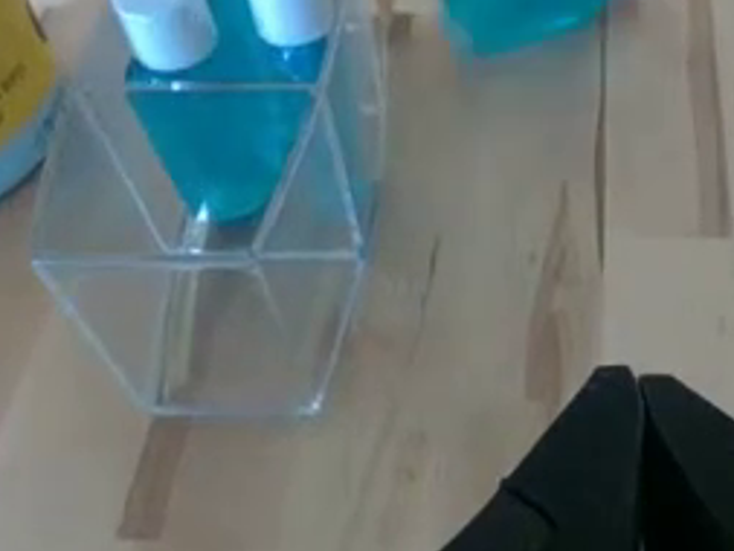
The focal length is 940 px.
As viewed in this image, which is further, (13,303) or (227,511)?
(13,303)

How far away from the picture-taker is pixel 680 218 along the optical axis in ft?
1.006

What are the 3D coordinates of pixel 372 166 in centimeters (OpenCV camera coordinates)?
(0.3, -3.8, 33.0)

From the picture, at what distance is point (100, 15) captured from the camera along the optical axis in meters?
0.408

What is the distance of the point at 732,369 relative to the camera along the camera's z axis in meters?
0.271

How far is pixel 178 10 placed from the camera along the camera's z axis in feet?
0.827

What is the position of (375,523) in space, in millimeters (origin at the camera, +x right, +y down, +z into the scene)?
(3, 68, 264)

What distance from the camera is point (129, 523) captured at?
0.903 ft

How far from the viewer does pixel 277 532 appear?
0.875ft

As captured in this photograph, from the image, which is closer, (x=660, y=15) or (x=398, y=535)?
(x=398, y=535)

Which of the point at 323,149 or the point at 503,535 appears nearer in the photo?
the point at 503,535

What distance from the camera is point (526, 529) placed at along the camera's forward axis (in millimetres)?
68

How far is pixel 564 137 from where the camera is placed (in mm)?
335

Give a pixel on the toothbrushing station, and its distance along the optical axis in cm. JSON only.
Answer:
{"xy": [210, 224], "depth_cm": 33.1}

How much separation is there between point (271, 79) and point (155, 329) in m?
0.094

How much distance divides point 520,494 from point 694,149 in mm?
279

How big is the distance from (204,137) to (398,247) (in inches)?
2.89

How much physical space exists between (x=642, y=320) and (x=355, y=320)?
9.0 cm
